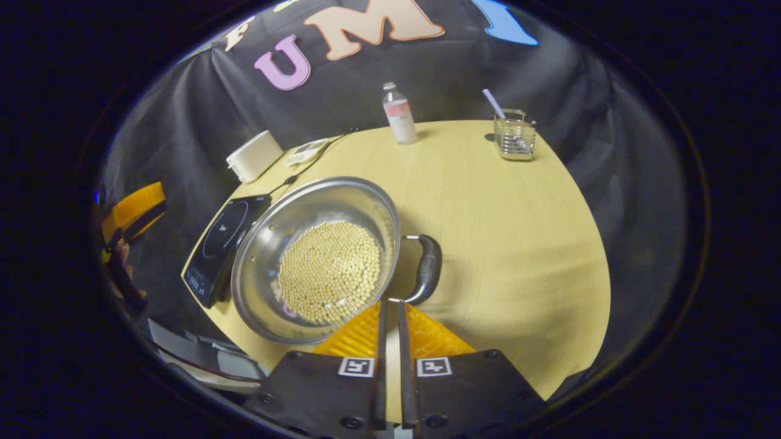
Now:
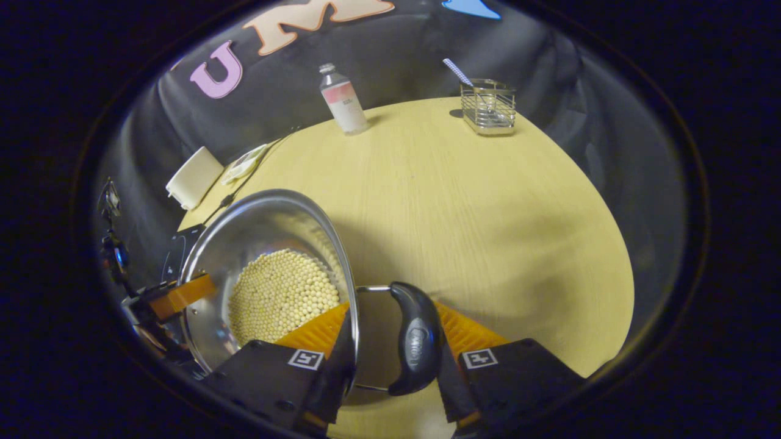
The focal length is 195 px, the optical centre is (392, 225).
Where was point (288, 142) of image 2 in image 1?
[348, 141]
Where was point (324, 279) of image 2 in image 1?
[372, 243]
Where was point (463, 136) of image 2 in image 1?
[490, 157]
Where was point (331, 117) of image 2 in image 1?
[387, 125]
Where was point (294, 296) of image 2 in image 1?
[346, 252]
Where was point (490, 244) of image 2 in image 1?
[486, 237]
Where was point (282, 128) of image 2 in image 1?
[343, 127]
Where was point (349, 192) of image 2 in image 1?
[396, 189]
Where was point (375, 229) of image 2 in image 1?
[410, 216]
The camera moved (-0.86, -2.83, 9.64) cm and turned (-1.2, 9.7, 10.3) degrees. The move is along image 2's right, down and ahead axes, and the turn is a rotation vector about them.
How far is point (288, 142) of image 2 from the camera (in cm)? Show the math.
Match in image 1: (348, 141)
Lens distortion: too large to triangulate
Estimated depth ≈ 45.0 cm
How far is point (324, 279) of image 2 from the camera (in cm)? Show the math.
Match in image 1: (372, 243)
Lens distortion: too large to triangulate
Estimated depth ≈ 17.9 cm
